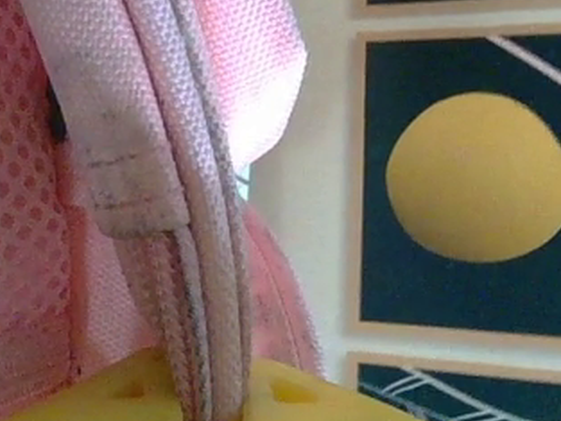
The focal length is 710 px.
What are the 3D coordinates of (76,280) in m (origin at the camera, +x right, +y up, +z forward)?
(-0.033, -0.011, 0.114)

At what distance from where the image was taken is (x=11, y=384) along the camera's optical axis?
106 millimetres

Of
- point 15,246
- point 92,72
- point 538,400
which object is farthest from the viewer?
point 538,400

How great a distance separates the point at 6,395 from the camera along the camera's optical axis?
0.105 meters

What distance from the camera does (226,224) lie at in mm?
76

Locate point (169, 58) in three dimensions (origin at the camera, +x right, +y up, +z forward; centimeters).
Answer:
(-1.2, 1.6, 7.3)

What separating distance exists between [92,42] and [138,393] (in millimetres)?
40

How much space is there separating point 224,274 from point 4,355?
0.050m

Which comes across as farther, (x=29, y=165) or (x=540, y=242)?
(x=540, y=242)

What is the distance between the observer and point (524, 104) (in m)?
0.772

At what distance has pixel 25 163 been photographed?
11.0 cm

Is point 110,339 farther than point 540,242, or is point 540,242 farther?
point 540,242

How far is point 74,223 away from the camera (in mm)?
115

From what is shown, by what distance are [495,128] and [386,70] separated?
129 mm

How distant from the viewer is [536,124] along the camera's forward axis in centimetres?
76.8

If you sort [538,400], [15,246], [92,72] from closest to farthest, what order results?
[92,72] < [15,246] < [538,400]

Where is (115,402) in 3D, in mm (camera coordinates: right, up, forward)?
(-18, -21, 78)

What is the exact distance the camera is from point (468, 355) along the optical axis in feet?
2.479

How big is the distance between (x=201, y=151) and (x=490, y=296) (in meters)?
0.721

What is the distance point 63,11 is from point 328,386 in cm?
5.2

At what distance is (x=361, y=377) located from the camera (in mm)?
769

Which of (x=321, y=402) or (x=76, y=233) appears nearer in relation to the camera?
(x=321, y=402)

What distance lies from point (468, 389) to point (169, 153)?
0.727 m
